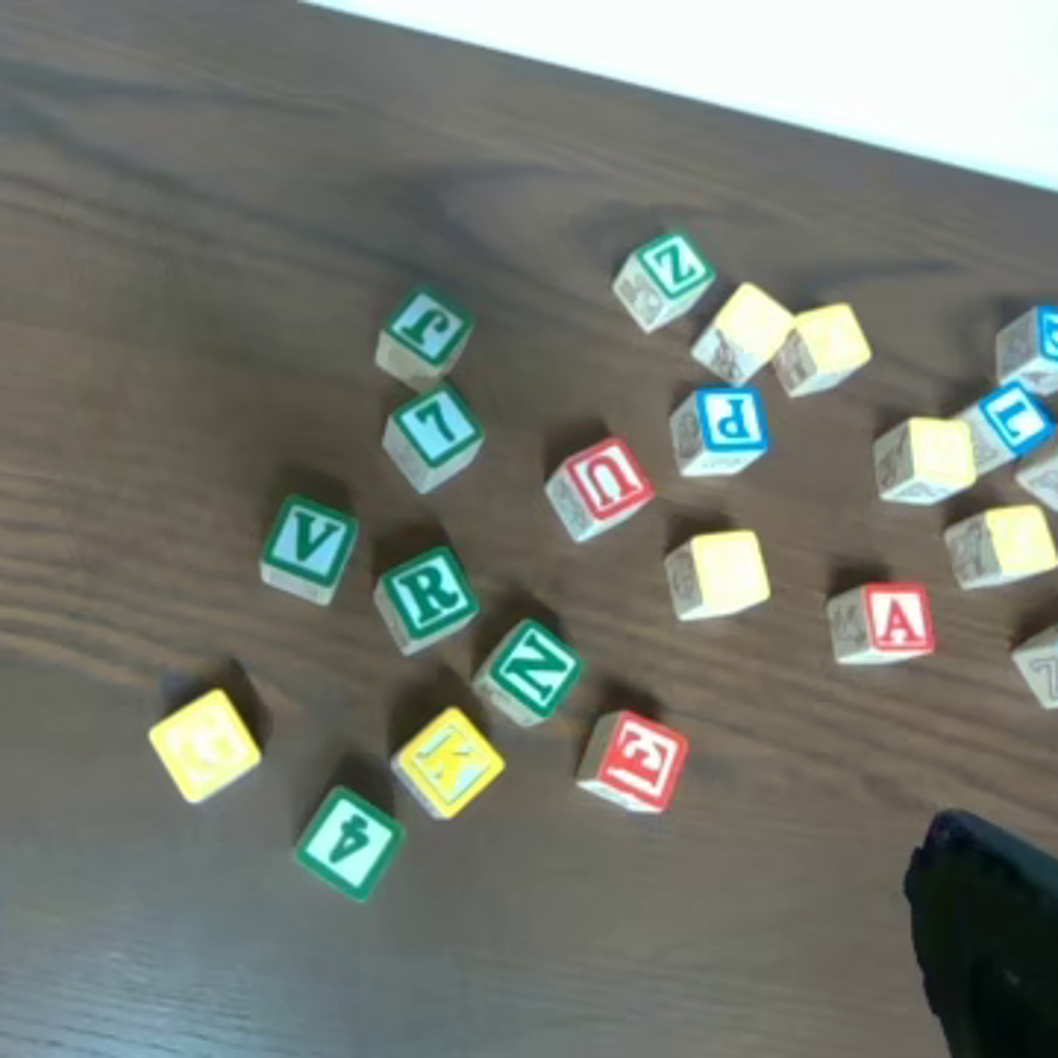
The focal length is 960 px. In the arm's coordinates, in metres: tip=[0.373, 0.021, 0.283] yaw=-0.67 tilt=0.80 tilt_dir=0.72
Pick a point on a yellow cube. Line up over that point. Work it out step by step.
Yellow cube: at (207, 747)
Where the gripper would land: (305, 858)
Offset right in the image ≈ -0.037 m
Offset up in the image ≈ 0.037 m
Image right, in the arm's axes = (cos(yaw), sin(yaw)) = (cos(-0.67), sin(-0.67)) = (0.784, -0.621)
Image up, in the arm's axes = (-sin(yaw), cos(yaw)) = (0.621, 0.784)
Move = offset right * image right + offset up * image up = -0.037 * (0.784, -0.621) + 0.037 * (0.621, 0.784) = (-0.006, 0.052) m
Target = tip + move = (0.373, 0.021) + (-0.006, 0.052) = (0.367, 0.073) m
Distance to move = sqrt((-0.006)^2 + 0.052^2) = 0.052 m
Lined up to begin with (within 0.02 m)? 0.052 >= 0.02, so no
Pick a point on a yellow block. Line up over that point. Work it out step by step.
Yellow block: at (1015, 524)
Where the gripper would land: (305, 858)
Offset right in the image ≈ 0.308 m
Offset up in the image ≈ 0.143 m
Image right, in the arm's axes = (cos(yaw), sin(yaw)) = (cos(-0.67), sin(-0.67)) = (0.784, -0.621)
Image up, in the arm's axes = (-sin(yaw), cos(yaw)) = (0.621, 0.784)
Move = offset right * image right + offset up * image up = 0.308 * (0.784, -0.621) + 0.143 * (0.621, 0.784) = (0.330, -0.079) m
Target = tip + move = (0.373, 0.021) + (0.330, -0.079) = (0.703, -0.058) m
Distance to move = sqrt(0.330^2 + (-0.079)^2) = 0.339 m
Lined up to begin with (within 0.02 m)? 0.339 >= 0.02, so no
